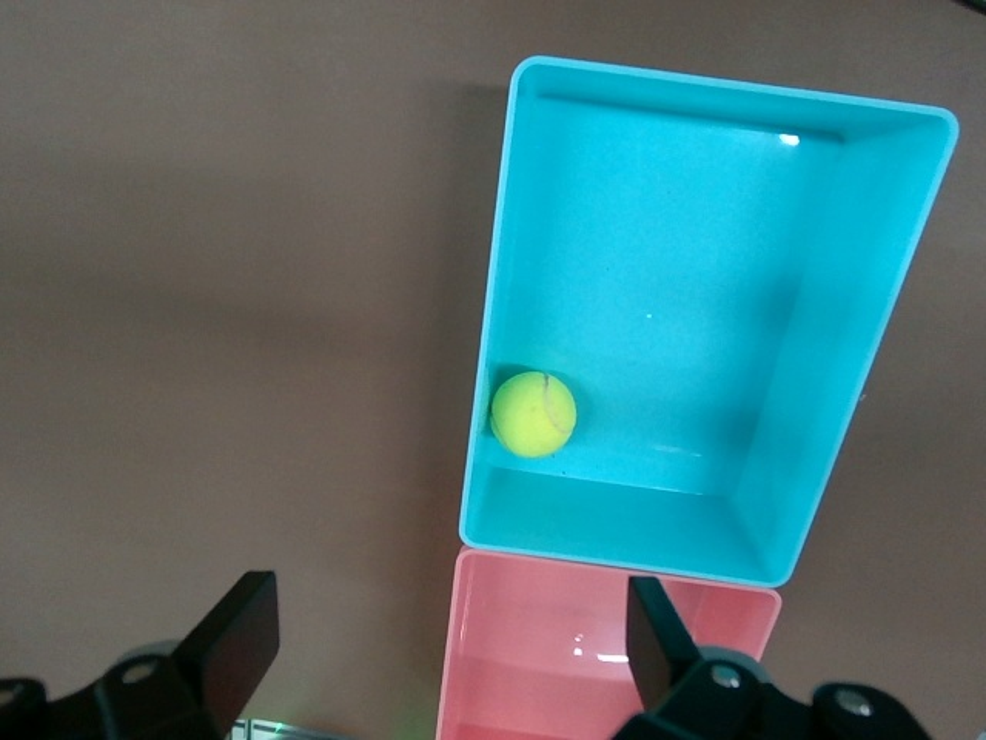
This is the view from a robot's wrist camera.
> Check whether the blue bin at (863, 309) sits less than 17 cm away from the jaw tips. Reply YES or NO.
NO
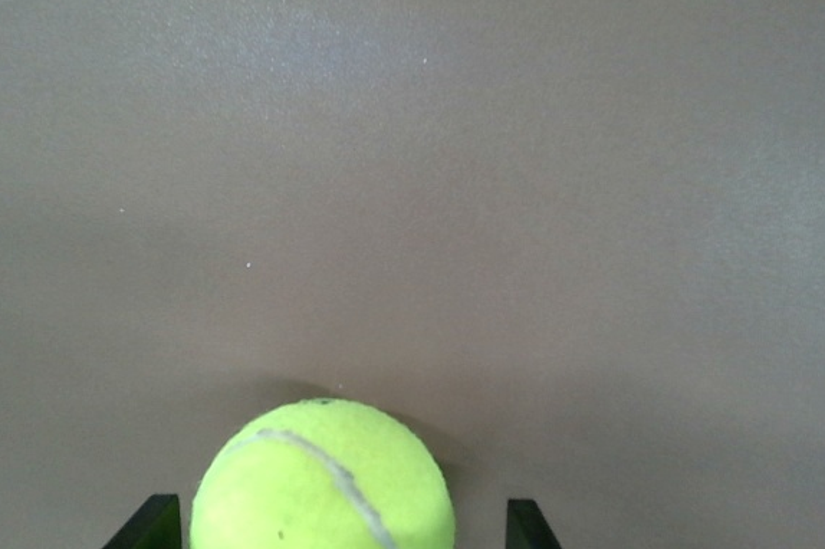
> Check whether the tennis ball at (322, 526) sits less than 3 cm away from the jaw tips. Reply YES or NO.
NO
